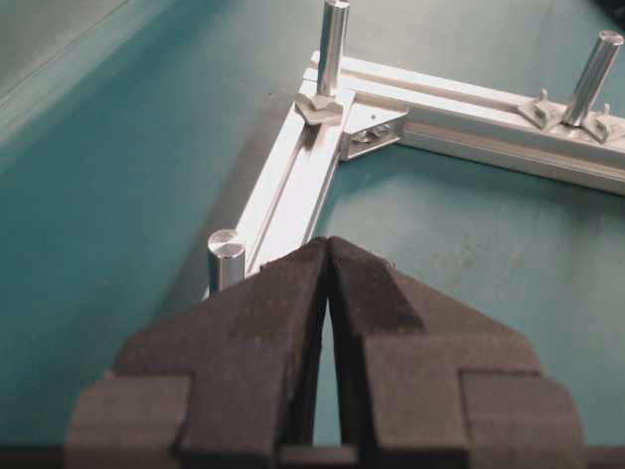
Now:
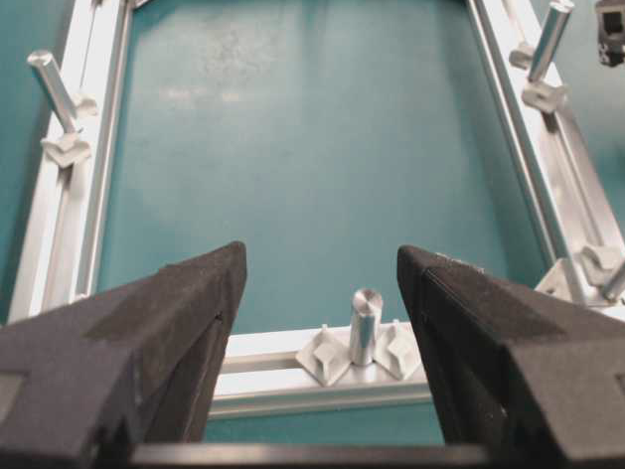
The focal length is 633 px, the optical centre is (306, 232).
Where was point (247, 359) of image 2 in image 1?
out of view
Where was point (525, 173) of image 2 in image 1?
out of view
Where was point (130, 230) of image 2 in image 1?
out of view
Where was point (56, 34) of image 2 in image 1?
[232, 164]
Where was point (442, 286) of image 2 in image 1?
on the gripper
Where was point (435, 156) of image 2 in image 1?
out of view
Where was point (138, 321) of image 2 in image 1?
on the gripper
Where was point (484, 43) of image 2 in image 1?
out of view
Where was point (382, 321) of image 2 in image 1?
out of view
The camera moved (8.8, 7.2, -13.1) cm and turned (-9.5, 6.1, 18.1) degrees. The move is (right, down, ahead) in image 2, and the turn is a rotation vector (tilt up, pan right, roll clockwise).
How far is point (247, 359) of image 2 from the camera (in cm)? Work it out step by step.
Match in image 1: out of view, so can't triangulate
Estimated depth: about 28.7 cm
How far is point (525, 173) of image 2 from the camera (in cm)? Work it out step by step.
Match in image 1: out of view, so can't triangulate
Estimated depth: about 35.4 cm
